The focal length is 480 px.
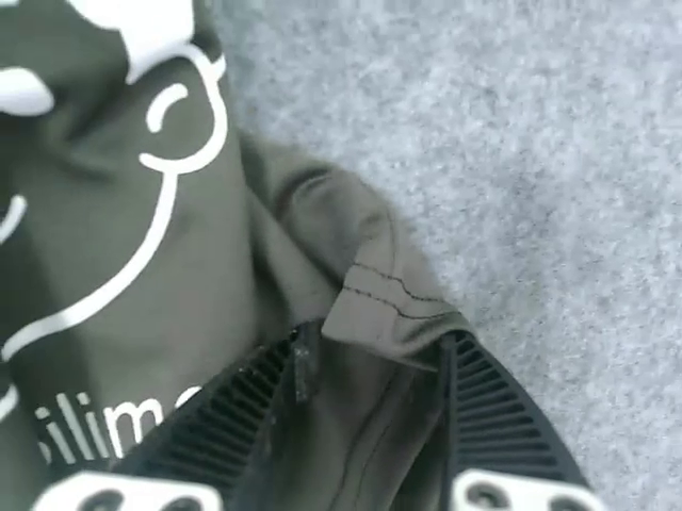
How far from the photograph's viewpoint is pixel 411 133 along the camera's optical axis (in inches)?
5.40

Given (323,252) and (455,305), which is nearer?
(323,252)

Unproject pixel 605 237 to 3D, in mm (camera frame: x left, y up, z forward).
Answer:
(-83, 6, 158)

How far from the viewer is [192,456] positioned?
8.3 cm

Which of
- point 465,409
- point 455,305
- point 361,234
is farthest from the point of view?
point 455,305

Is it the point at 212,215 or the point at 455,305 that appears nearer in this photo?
the point at 212,215

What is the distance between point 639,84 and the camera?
14.9 centimetres

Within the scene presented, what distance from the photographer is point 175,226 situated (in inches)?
4.46

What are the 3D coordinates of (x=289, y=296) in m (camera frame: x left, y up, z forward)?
(0.016, -0.011, 0.127)

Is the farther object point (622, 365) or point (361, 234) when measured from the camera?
point (622, 365)

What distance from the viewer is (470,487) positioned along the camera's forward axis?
0.073 meters

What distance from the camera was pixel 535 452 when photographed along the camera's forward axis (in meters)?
0.084

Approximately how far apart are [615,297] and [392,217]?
0.287 ft

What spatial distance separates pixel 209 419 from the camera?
0.092m

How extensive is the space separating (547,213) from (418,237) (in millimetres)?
43

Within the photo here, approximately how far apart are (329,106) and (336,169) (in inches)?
0.70

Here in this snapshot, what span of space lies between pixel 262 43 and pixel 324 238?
0.052 meters

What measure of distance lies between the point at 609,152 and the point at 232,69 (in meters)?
0.116

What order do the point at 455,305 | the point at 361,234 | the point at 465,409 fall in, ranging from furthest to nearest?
the point at 455,305
the point at 361,234
the point at 465,409

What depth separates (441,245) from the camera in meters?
0.146

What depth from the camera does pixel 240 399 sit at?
0.099m

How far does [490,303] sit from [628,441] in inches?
3.20

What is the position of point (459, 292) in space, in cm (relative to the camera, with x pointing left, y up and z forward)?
(-3.4, -1.1, 15.1)
